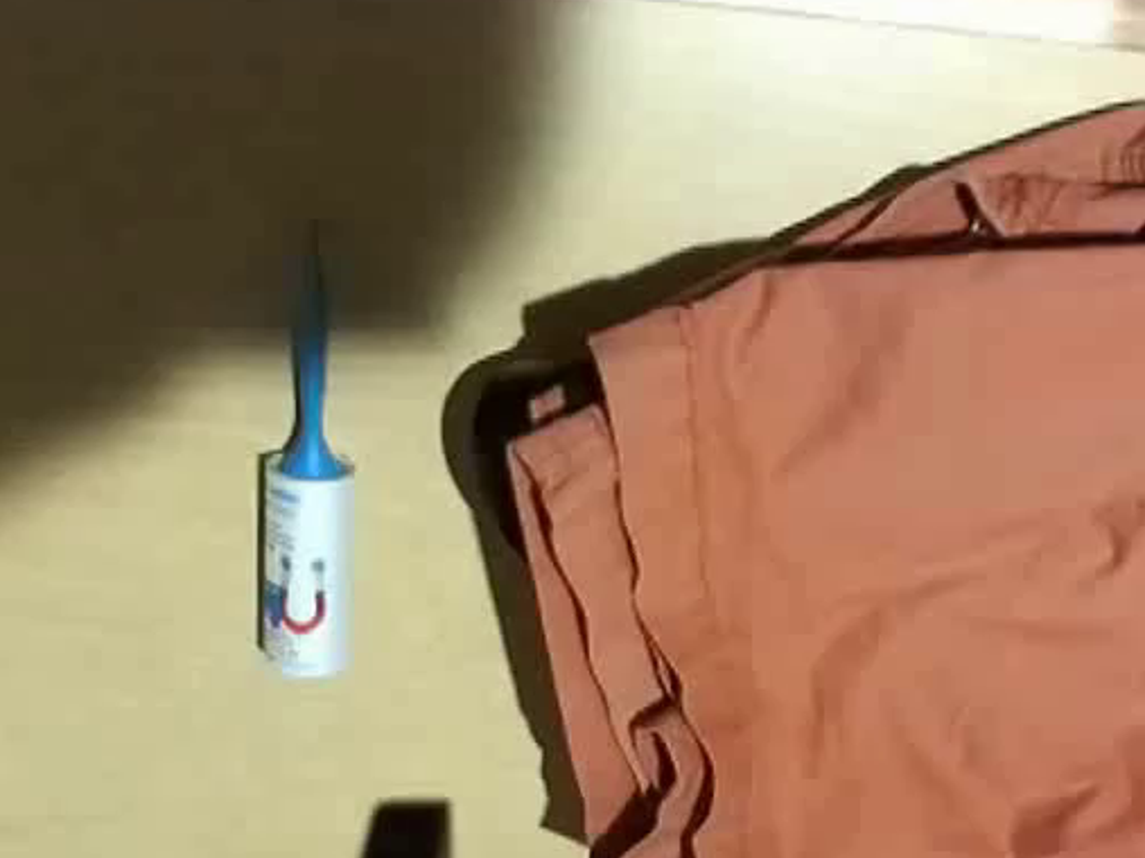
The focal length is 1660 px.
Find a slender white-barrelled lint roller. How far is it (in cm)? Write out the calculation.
Position in the image: (308, 533)
Opposite edges: (306, 251), (306, 678)
Size in the image = 678 - 251 = 427 px
Physical size ≈ 16.3 cm
Depth = focal length × physical size / size in the image = 1660 × 16.3 / 427 = 63.4 cm
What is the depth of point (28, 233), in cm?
56.9
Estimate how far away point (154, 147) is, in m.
0.557
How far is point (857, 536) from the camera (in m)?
0.589
